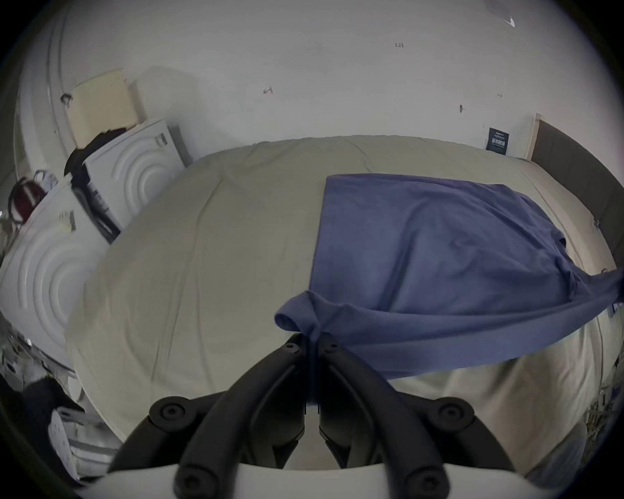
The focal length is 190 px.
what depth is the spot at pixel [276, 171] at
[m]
0.527
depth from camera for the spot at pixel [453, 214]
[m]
0.286
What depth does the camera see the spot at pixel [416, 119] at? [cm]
72.6
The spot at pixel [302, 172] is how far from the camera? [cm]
49.1
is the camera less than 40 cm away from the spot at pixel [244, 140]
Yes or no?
No.
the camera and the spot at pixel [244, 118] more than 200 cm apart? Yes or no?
No.
